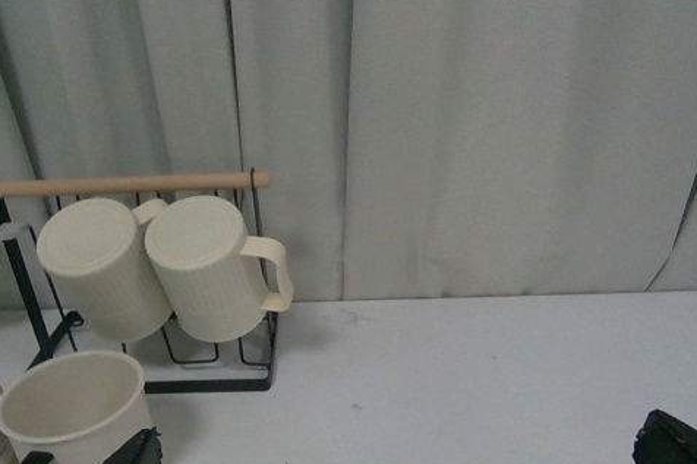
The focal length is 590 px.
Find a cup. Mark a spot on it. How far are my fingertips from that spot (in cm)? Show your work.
Where the fingertips would meet: pixel (372, 432), depth ~ 10.0 cm
Cup: pixel (79, 412), depth ~ 44.1 cm
Forward = object depth - fingertip depth = 44.1 - 10.0 = 34.1 cm
Right of the fingertips ~ -19.5 cm
Down from the fingertips ~ 6.2 cm
Total distance = sqrt(forward**2 + right**2 + down**2) = sqrt(34.1**2 + (-19.5)**2 + 6.2**2) = 39.8 cm
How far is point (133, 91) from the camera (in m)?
0.509
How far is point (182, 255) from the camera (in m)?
0.423
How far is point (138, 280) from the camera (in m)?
0.445
